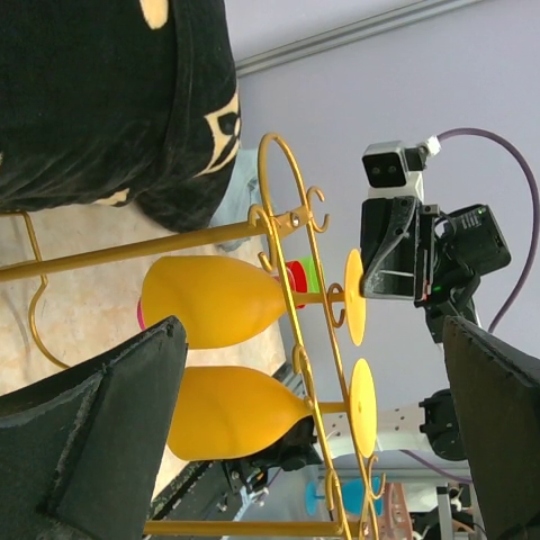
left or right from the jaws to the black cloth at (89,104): left
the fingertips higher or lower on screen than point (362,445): higher
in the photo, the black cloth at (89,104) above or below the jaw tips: above
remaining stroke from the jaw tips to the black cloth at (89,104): 23.0cm
